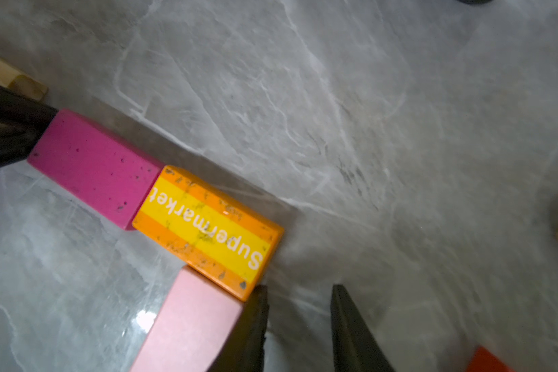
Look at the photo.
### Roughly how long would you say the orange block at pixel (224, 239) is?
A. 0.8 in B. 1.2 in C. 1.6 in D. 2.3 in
D

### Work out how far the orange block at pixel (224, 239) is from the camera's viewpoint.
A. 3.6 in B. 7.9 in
A

